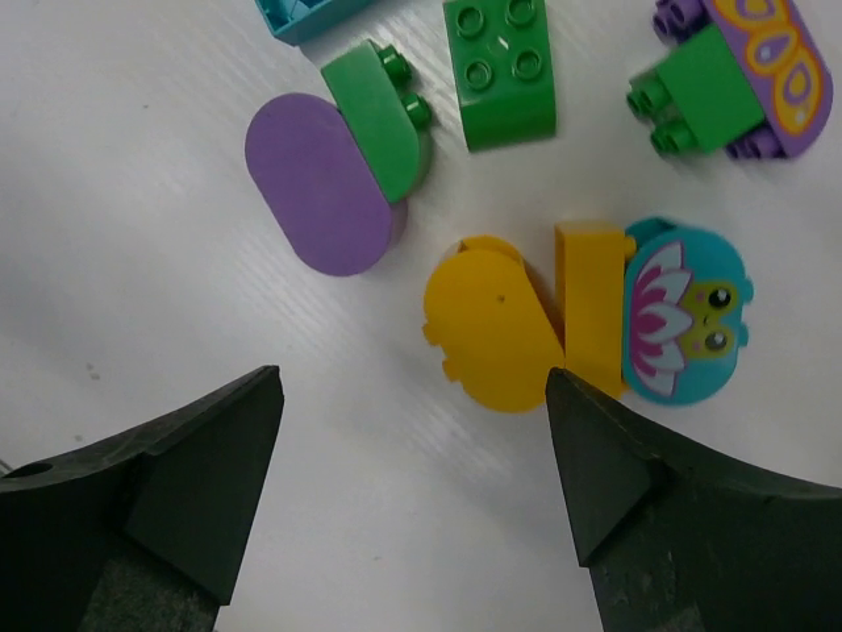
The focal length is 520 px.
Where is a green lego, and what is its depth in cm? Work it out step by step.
Position in the image: (497, 38)
Opposite edges: (454, 77), (551, 61)
Span in the image = √((551 - 454)² + (77 - 61)²) = 98 px
Physical span ≈ 3.1 cm
Depth = focal length · physical span / span in the image = 520 · 3.1 / 98 = 16.4 cm
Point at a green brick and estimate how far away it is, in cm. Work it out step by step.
Position in the image: (697, 95)
Opposite edges: (668, 57), (724, 145)
Span in the image = √((724 - 668)² + (145 - 57)²) = 104 px
Physical span ≈ 3.1 cm
Depth = focal length · physical span / span in the image = 520 · 3.1 / 104 = 15.5 cm
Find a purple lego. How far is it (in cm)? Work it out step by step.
Position in the image: (311, 174)
Opposite edges: (263, 107), (375, 262)
Span in the image = √((375 - 263)² + (262 - 107)²) = 191 px
Physical span ≈ 6.2 cm
Depth = focal length · physical span / span in the image = 520 · 6.2 / 191 = 16.9 cm
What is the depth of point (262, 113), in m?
0.167
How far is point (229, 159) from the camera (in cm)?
20.4
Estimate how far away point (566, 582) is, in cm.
24.7
